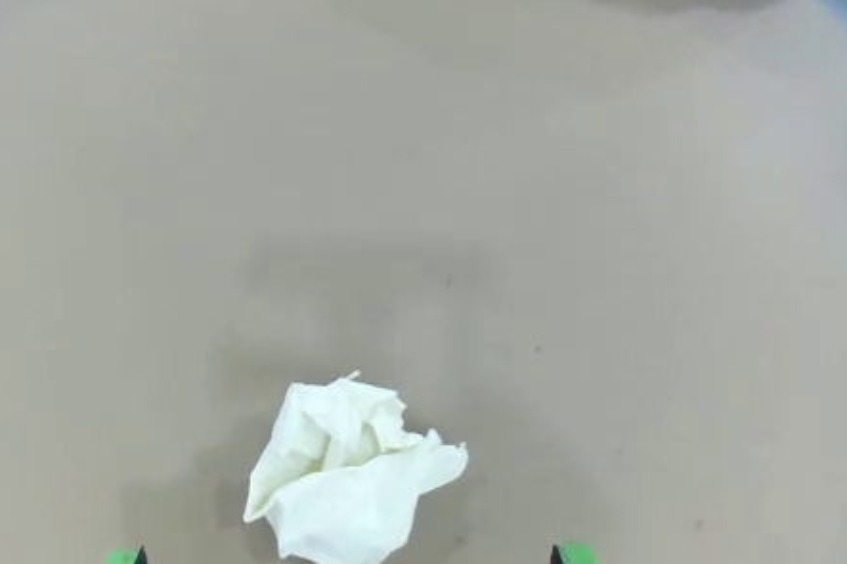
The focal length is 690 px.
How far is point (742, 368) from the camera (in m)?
0.228
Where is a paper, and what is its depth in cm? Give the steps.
Position in the image: (343, 475)
Endpoints: (280, 555), (399, 399)
Size in the image = sqrt((399 - 280)^2 + (555 - 399)^2) = 196 px
Physical size: about 6.2 cm
Depth = focal length * physical size / size in the image = 690 * 6.2 / 196 = 21.8 cm
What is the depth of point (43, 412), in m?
0.225
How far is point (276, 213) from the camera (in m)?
0.227
